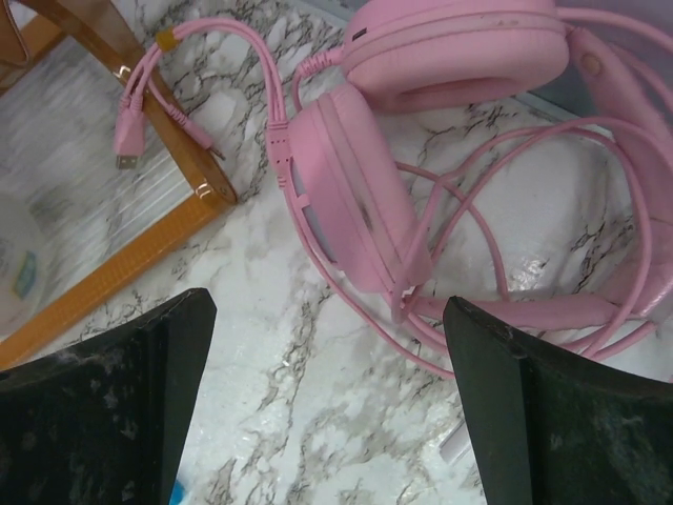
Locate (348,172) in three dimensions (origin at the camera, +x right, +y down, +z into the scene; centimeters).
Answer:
(0.4, -3.3, 16.5)

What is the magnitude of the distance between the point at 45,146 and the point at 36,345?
0.147 meters

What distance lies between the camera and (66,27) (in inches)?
7.95

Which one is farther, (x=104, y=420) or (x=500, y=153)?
(x=500, y=153)

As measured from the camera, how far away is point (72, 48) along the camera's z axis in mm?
302

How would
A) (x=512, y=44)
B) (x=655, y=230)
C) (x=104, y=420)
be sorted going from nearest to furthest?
(x=104, y=420) < (x=512, y=44) < (x=655, y=230)

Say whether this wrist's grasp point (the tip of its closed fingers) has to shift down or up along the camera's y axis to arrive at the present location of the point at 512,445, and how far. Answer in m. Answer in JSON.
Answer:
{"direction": "down", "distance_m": 0.022}

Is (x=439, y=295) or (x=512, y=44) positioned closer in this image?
(x=512, y=44)

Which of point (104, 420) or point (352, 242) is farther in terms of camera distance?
point (352, 242)

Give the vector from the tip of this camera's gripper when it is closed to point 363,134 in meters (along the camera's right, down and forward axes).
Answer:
(0.015, -0.069, 0.019)

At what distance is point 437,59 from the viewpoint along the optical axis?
0.540 ft

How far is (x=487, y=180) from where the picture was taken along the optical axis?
0.827 feet

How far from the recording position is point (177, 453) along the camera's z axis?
0.119 m

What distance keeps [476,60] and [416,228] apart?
0.234 feet

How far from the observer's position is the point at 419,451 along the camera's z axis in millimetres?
265

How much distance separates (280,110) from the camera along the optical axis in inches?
8.04

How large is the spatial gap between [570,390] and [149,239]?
25.9 centimetres

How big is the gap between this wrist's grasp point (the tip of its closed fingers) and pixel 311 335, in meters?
0.132

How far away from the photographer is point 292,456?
0.915ft

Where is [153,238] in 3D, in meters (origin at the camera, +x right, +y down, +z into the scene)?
(-0.121, -0.011, 0.267)

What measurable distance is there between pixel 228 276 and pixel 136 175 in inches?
3.95

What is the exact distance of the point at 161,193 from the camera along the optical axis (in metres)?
0.289

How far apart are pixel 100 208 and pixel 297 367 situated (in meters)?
0.185

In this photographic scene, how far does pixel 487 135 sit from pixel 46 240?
320 millimetres

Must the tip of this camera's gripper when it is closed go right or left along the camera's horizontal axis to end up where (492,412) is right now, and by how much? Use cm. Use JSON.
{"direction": "right", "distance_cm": 4.4}

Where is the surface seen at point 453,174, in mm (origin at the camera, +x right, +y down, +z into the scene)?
(69, -49, 250)

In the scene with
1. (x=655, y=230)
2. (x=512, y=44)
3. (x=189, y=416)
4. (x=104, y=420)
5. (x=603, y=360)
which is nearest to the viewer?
(x=104, y=420)
